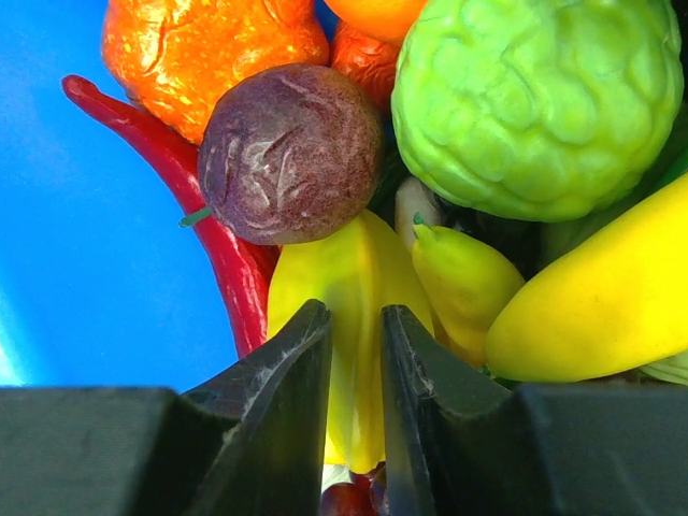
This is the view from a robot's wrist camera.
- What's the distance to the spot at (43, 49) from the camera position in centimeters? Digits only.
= 14.6
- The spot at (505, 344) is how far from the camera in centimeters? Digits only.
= 12.5
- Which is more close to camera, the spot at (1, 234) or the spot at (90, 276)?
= spot at (1, 234)
